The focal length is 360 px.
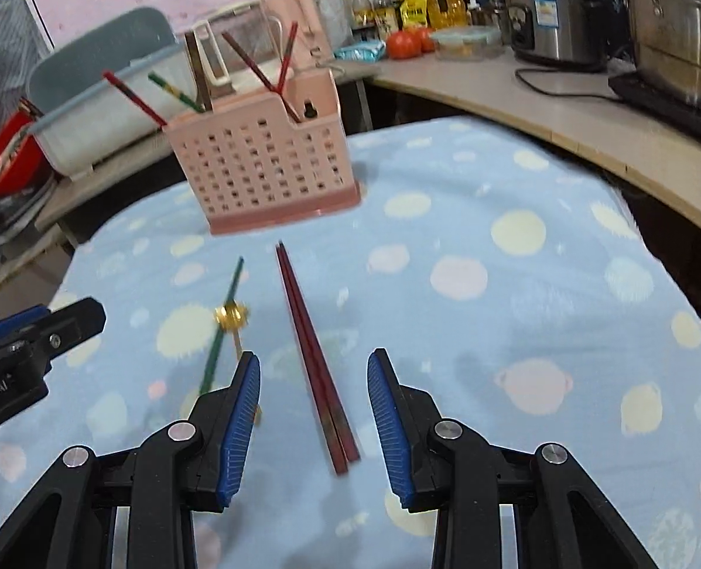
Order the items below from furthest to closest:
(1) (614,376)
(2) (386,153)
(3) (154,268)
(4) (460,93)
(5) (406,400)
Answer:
1. (4) (460,93)
2. (2) (386,153)
3. (3) (154,268)
4. (1) (614,376)
5. (5) (406,400)

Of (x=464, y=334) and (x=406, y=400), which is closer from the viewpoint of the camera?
(x=406, y=400)

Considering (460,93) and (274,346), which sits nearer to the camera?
(274,346)

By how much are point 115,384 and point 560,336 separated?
364 mm

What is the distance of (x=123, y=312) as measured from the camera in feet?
1.11

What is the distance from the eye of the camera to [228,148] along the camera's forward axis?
1.109 ft

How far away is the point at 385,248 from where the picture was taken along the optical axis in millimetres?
331

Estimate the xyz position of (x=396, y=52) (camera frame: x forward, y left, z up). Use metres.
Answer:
(0.774, -0.130, 0.576)

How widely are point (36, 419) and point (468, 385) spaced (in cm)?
39.5

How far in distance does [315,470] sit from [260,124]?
11.99 inches

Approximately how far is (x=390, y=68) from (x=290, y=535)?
87.4cm

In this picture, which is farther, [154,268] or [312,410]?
[154,268]

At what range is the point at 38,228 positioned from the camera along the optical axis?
52.2 centimetres

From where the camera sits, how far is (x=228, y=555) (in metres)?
0.16

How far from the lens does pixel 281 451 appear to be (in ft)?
0.68

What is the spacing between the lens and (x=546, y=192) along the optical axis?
1.118 ft

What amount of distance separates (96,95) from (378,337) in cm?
72.2

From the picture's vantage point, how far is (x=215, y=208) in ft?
1.29

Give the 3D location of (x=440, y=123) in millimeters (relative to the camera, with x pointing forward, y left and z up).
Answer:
(535, -150, 257)

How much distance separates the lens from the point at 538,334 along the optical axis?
0.758 ft

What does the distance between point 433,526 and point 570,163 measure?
1.424ft

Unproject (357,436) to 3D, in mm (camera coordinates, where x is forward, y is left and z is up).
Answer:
(208, -6, -93)

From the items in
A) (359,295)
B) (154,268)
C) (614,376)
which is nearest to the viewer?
(614,376)
